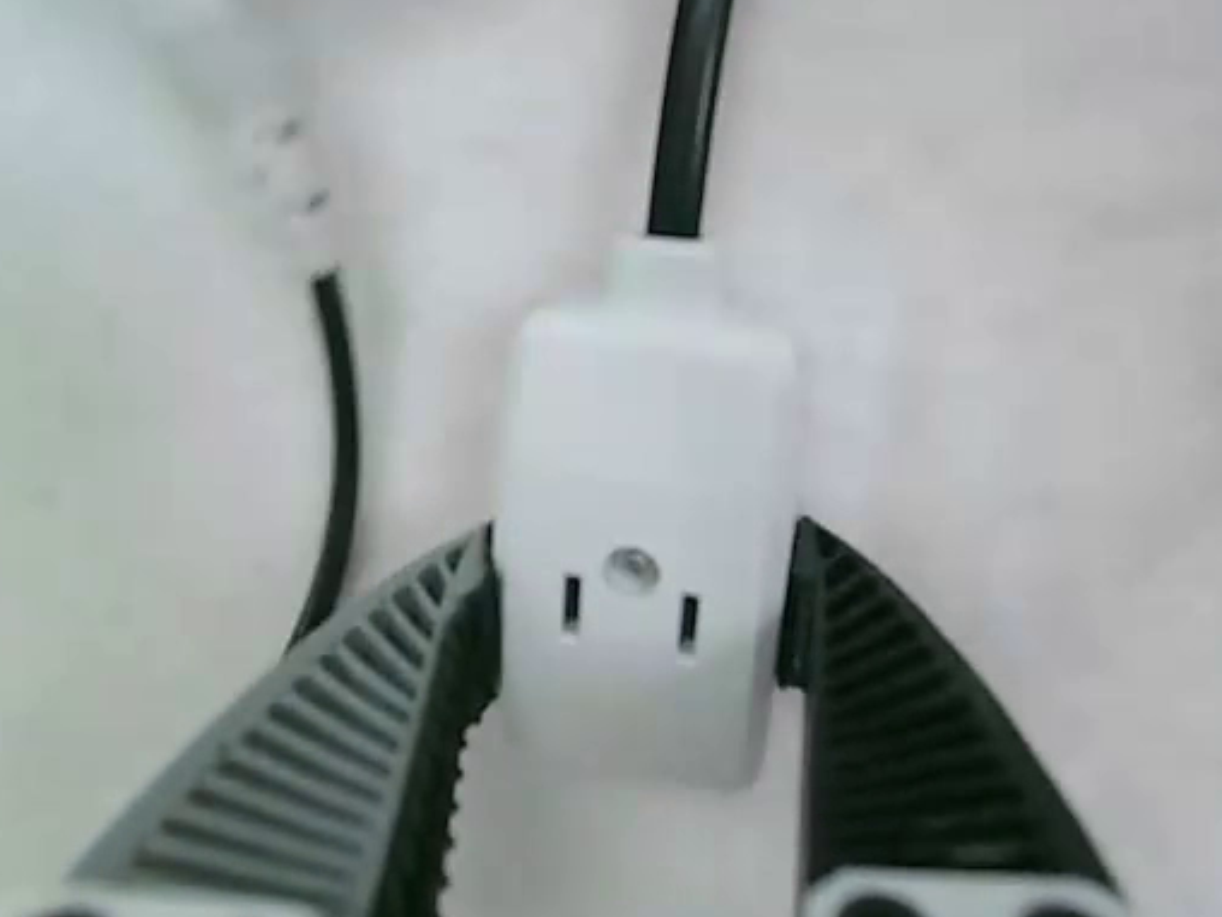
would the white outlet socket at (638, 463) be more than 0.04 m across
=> no
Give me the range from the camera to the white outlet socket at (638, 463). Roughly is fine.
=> Looks like 10 cm.
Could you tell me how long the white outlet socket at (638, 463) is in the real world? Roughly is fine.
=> Somewhere around 5 cm.
